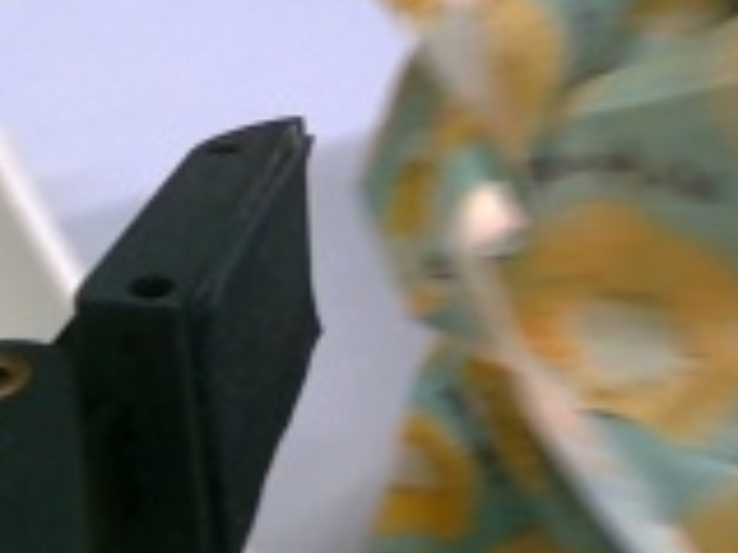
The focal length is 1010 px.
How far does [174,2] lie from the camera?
15.45 inches

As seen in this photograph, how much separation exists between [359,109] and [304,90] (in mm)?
22

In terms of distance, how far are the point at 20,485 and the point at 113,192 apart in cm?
27.1

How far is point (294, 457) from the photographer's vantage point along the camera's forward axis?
275 mm

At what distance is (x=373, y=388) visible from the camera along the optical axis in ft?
0.958

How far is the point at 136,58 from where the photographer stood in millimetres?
368

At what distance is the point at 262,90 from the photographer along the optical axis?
367 mm

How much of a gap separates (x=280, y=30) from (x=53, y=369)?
333 mm

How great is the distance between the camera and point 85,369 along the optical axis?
75 mm

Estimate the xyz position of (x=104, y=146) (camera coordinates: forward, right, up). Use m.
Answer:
(0.338, -0.084, 0.043)

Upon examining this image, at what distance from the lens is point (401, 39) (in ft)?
1.302

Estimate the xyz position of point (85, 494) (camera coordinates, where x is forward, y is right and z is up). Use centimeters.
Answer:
(6.4, -1.7, -1.3)

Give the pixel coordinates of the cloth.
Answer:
[610, 318]

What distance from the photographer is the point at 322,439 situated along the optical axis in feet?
0.916
